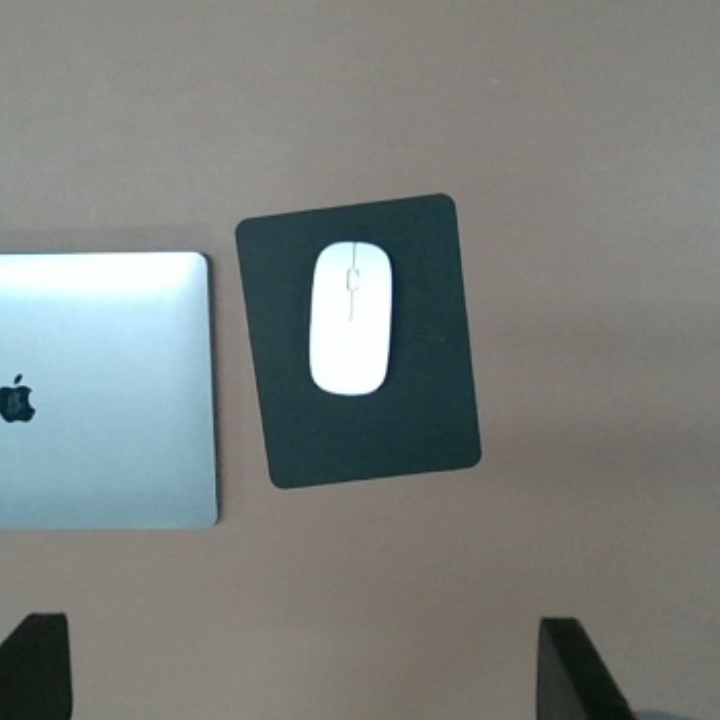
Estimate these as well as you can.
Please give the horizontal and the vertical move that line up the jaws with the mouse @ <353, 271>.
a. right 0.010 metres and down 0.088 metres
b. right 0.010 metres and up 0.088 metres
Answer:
b
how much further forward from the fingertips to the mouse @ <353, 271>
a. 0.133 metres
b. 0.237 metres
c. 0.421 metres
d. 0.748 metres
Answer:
c
